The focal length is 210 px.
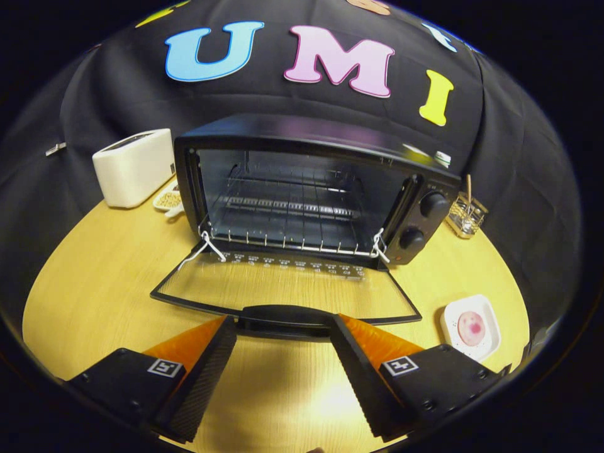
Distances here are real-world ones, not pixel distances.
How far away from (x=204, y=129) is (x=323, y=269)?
26.9 cm

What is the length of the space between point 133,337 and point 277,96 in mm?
733

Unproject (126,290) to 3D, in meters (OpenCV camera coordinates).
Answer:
(-0.253, 0.104, 0.202)

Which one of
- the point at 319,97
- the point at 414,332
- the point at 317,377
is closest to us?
the point at 317,377

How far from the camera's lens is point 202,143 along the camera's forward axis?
0.565 ft

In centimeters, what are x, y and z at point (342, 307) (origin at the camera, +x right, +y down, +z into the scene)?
(5.5, 12.0, 24.7)

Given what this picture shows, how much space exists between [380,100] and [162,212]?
2.466 feet

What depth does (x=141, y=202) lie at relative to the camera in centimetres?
36.4

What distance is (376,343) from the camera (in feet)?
0.309

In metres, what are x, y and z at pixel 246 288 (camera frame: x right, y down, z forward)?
(-0.072, 0.092, 0.250)

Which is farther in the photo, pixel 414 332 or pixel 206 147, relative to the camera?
pixel 414 332

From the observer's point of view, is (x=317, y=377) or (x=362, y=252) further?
(x=362, y=252)

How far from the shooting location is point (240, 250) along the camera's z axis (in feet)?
0.966

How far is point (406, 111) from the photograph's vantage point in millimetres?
567

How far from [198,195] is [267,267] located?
0.147m

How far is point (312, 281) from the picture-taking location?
10.89 inches

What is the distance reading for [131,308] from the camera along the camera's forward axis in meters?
0.184

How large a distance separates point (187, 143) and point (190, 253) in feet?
0.585

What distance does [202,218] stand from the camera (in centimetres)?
24.4

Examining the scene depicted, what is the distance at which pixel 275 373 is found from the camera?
16.6 centimetres

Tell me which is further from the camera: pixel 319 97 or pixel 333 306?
pixel 319 97

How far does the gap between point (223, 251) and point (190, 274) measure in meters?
0.062

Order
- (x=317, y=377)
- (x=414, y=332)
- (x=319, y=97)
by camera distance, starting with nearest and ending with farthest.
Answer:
(x=317, y=377) < (x=414, y=332) < (x=319, y=97)
